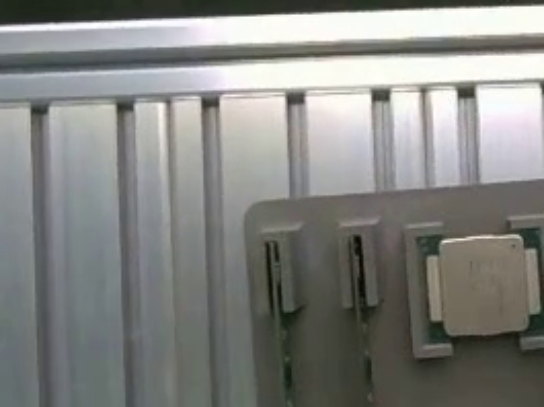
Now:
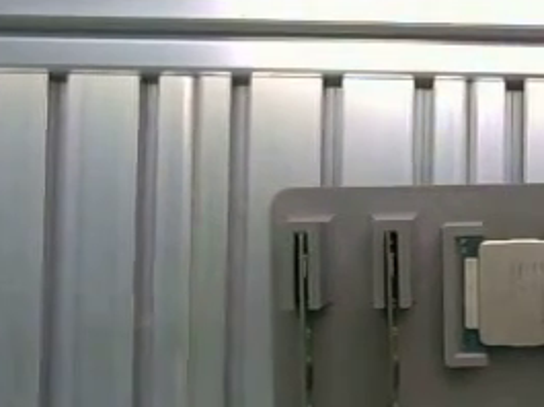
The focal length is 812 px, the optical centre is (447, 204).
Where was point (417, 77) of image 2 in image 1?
[374, 90]
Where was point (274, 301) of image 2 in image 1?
[252, 306]
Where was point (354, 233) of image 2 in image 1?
[322, 239]
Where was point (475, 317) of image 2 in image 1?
[439, 311]
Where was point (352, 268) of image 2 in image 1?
[322, 272]
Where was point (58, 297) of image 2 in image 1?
[51, 314]
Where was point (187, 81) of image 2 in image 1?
[161, 106]
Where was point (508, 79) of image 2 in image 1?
[459, 87]
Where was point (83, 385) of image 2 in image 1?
[79, 395]
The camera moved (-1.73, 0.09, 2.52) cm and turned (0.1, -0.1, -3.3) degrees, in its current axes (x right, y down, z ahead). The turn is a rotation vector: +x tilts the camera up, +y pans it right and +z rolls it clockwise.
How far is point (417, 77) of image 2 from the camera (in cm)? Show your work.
Same point in image 1: (374, 90)
Lens distortion: small
With the camera's turn undone = (374, 90) rotated by (-0.1, 0.1, 3.3) degrees = (382, 87)
Disparity in x = 382 - 417 = -35 px
Pixels from centre = 382 - 447 = -65 px
Depth = (focal length × move right - pixels from centre × move ahead) / disparity = (812 × (-1.73) - (-65) × 2.52) / (-35) = (-1404.76 - (-163.8)) / (-35) = -1240.96 / (-35) = 35.5 cm
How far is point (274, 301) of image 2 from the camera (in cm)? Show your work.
Same point in image 1: (252, 306)
Lens distortion: small
With the camera's turn undone = (252, 306) rotated by (-0.1, 0.1, 3.3) degrees = (248, 296)
Disparity in x = 248 - 274 = -26 px
Pixels from centre = 248 - 447 = -199 px
Depth = (focal length × move right - pixels from centre × move ahead) / disparity = (812 × (-1.73) - (-199) × 2.52) / (-26) = (-1404.76 - (-501.48)) / (-26) = -903.28 / (-26) = 34.7 cm
